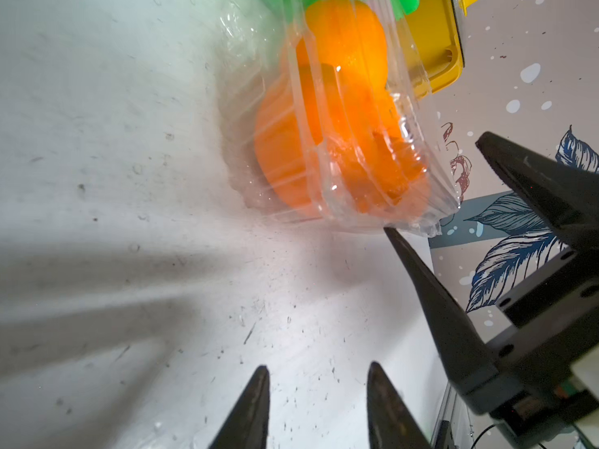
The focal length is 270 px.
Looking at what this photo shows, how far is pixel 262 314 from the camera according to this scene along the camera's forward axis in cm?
14.9

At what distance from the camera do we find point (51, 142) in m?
0.09

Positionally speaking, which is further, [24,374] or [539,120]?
[539,120]

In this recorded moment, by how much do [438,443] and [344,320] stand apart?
0.27m

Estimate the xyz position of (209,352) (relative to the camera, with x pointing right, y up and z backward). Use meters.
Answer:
(-0.039, -0.052, -0.122)

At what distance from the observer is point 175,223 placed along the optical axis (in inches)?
4.63

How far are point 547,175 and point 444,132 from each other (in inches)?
21.73

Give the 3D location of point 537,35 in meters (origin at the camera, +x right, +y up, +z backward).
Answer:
(0.460, 0.341, -0.489)

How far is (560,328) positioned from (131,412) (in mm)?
162

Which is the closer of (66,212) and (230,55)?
(66,212)

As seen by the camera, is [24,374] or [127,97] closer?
[24,374]

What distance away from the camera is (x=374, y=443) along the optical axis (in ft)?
0.26

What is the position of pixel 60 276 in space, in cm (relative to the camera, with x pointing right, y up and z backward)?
(-7.1, -1.4, -8.7)

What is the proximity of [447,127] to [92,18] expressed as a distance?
647mm

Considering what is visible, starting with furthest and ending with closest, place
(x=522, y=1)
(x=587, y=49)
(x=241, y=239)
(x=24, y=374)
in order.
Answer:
(x=522, y=1), (x=587, y=49), (x=241, y=239), (x=24, y=374)

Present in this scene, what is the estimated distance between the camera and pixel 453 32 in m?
0.34

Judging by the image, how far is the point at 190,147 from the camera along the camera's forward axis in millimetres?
128

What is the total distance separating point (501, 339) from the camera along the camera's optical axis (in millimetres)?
136

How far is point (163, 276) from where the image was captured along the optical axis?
111 mm

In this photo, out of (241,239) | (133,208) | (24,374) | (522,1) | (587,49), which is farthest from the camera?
(522,1)

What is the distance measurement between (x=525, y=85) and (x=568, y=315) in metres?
0.58

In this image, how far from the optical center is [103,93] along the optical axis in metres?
0.10

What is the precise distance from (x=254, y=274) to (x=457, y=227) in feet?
1.85
